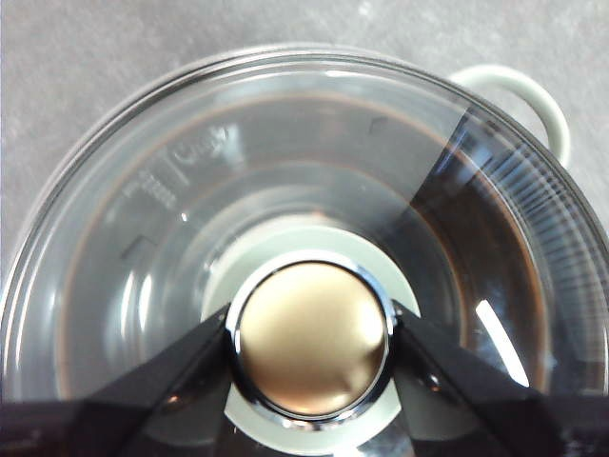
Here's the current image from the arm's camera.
**Tell me the distance from the viewpoint to the spot at (316, 347). Use centimetres. Reply in plain English.**
The depth of the spot at (316, 347) is 10.7 cm.

**Can you see whether the spot at (12, 371) or the spot at (529, 317) is farther from the camera? Reply in plain English.**
Between the spot at (529, 317) and the spot at (12, 371), the one that lies farther from the camera is the spot at (529, 317).

**Tell me the distance between the spot at (575, 301) and the spot at (219, 111). Use centimetres. Reply in plain English.**
The vector from the spot at (575, 301) to the spot at (219, 111) has a length of 15.1 cm.

**Camera-to-spot at (219, 111) range (centimetres)? Reply in plain English.**
The camera's distance to the spot at (219, 111) comes out to 16.5 cm.

**Which is closer: the spot at (422, 361), the spot at (575, 301)? Reply in plain English.**
Out of the spot at (422, 361) and the spot at (575, 301), closest to the camera is the spot at (422, 361).

**Work out how far the spot at (466, 367) is from the camera's viewpoint. Use centimetres. Reply in plain English.**
The distance between the lens and the spot at (466, 367) is 8.9 cm.

**Using depth, how far is the spot at (422, 361) from the spot at (316, 347) (centimetres)? Reply in plain English.**
As the crow flies, the spot at (422, 361) to the spot at (316, 347) is 2.5 cm.

**What is the distance between the spot at (529, 317) and the spot at (466, 367), measured point to point (centimetres)? Reply in plain English.**
The 3D distance between the spot at (529, 317) and the spot at (466, 367) comes to 9.6 cm.

